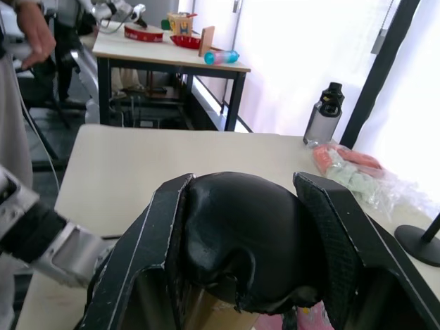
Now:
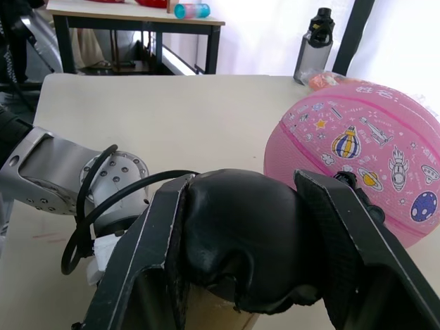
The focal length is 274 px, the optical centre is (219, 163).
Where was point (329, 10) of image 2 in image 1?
[340, 85]
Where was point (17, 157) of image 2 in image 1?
[52, 250]
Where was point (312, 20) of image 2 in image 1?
[323, 93]
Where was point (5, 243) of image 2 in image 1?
[31, 299]
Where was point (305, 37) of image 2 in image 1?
[315, 106]
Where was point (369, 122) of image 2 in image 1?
hidden
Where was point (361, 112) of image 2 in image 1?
hidden
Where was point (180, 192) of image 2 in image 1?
on the gripper
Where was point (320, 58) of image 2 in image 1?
[328, 127]
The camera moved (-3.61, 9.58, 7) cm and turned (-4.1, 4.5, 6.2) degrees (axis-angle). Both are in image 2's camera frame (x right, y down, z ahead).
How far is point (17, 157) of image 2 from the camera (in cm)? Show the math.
In image 1: (52, 250)
Lens distortion: small
Without the rotation = (52, 250) rotated by (4.1, -4.5, -6.2) degrees = (35, 252)
Disparity in y = 252 − 157 = 95 px
Pixels from centre = 252 − 163 = 89 px
Depth = (focal length × move down − pixels from centre × move ahead) / disparity = (274 × 9.58 − 89 × 7) / 95 = (2624.92 − 623) / 95 = 2001.92 / 95 = 21.1 cm
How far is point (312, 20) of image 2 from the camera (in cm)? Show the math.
In image 1: (323, 93)
Lens distortion: small
Without the rotation = (323, 93) rotated by (4.1, -4.5, -6.2) degrees = (292, 64)
Disparity in y = 64 − 20 = 44 px
Pixels from centre = 64 − 163 = -99 px
Depth = (focal length × move down − pixels from centre × move ahead) / disparity = (274 × 9.58 − (-99) × 7) / 44 = (2624.92 − (-693)) / 44 = 3317.92 / 44 = 75.4 cm
